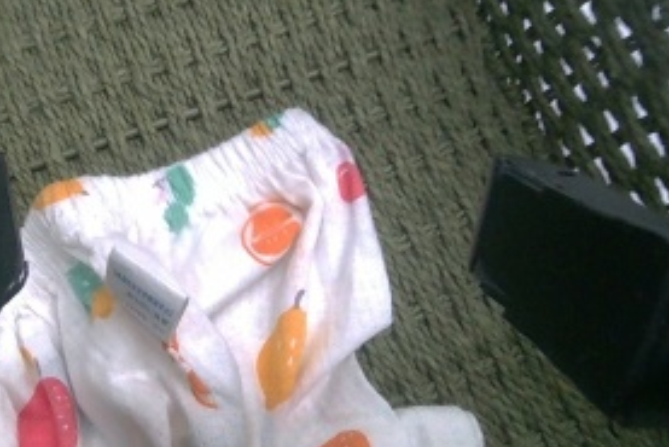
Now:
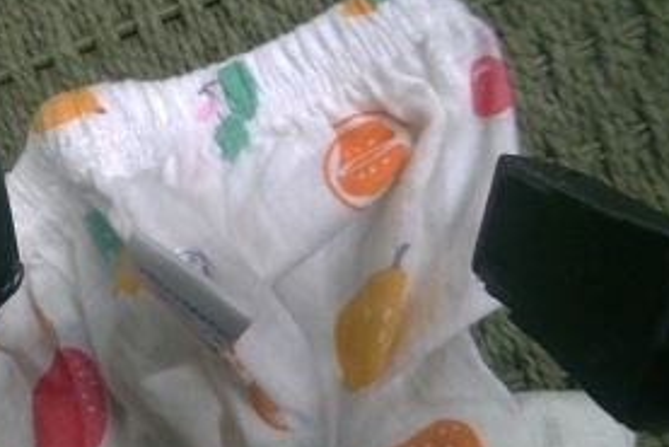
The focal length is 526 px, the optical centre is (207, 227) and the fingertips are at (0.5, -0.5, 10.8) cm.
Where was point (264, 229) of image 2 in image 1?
[200, 278]
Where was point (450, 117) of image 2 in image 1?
[325, 201]
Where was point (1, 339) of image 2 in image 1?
out of view
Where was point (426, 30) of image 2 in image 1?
[304, 145]
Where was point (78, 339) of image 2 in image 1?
[56, 371]
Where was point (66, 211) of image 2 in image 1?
[52, 271]
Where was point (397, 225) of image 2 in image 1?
[295, 276]
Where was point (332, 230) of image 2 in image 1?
[249, 280]
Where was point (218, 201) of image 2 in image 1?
[167, 259]
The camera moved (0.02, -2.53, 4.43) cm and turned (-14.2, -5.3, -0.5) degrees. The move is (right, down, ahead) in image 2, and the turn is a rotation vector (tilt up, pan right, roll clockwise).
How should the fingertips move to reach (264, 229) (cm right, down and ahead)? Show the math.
Same point in image 1: (200, 278)
Lens distortion: small
Corrected for the turn = (200, 278) rotated by (14.2, 5.3, 0.5) degrees = (249, 147)
Parallax in y = 147 − 229 = -82 px
Pixels from centre = 147 − 227 = -80 px
Depth = (focal length × move down − pixels from centre × move ahead) ÷ parallax = (526 × (-2.53) − (-80) × 4.43) ÷ (-82) = (-1330.78 − (-354.4)) ÷ (-82) = -976.38 ÷ (-82) = 11.9 cm
Right of the camera = (x − centre x) × depth ÷ focal length = (264 − 207) × 11.9 ÷ 526 = 1.3 cm
Down from the camera = (y − centre y) × depth ÷ focal length = (229 − 227) × 11.9 ÷ 526 = 0.0 cm
Offset = (right, down, depth) − fingertips = (1.3, 0.0, 11.9) − (0.5, -0.5, 10.8) = (0.8, 0.5, 1.1) cm
Between the fingers? maybe
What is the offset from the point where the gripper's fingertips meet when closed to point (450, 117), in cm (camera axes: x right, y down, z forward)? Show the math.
Same point in image 1: (325, 201)
Lens distortion: small
Corrected for the turn = (325, 201) rotated by (14.2, 5.3, 0.5) degrees = (385, 65)
Parallax in x = 385 − 450 = -65 px
Pixels from centre = 385 − 207 = 178 px
Depth = (focal length × move right − pixels from centre × move ahead) ÷ parallax = (526 × 0.02 − 178 × 4.43) ÷ (-65) = (10.52 − 788.54) ÷ (-65) = -778.02 ÷ (-65) = 12.0 cm
Right of the camera = (x − centre x) × depth ÷ focal length = (450 − 207) × 12.0 ÷ 526 = 5.5 cm
Down from the camera = (y − centre y) × depth ÷ focal length = (117 − 227) × 12.0 ÷ 526 = -2.5 cm
Offset = (right, down, depth) − fingertips = (5.5, -2.5, 12.0) − (0.5, -0.5, 10.8) = (5.0, -2.0, 1.2) cm
Between the fingers? no
